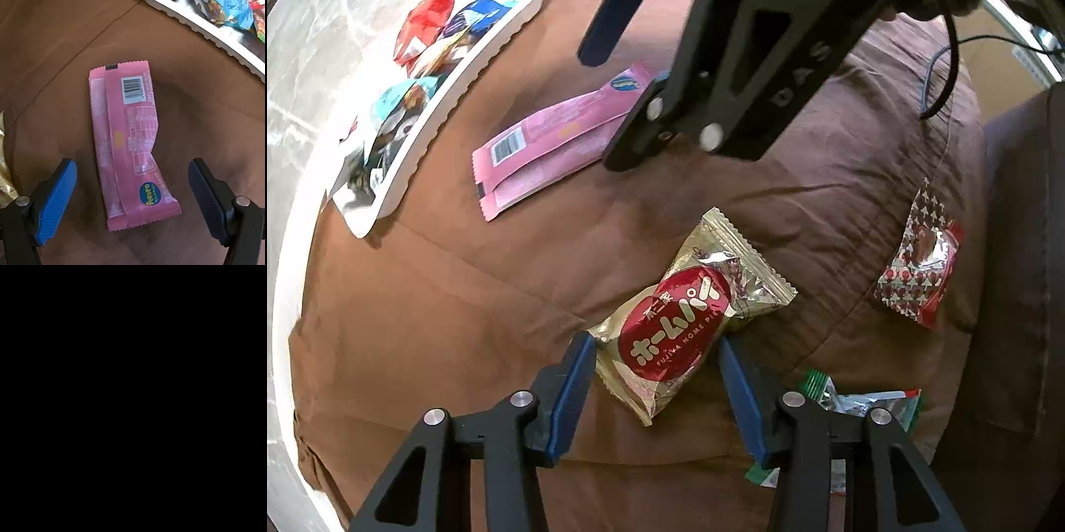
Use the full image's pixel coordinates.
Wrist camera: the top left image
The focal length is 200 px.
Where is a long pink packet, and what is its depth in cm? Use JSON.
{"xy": [127, 140], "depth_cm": 12.7}
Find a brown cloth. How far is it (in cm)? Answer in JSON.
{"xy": [72, 20], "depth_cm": 19.2}
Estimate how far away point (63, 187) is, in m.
0.089
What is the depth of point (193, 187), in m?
0.101
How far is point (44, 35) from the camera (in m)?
0.184
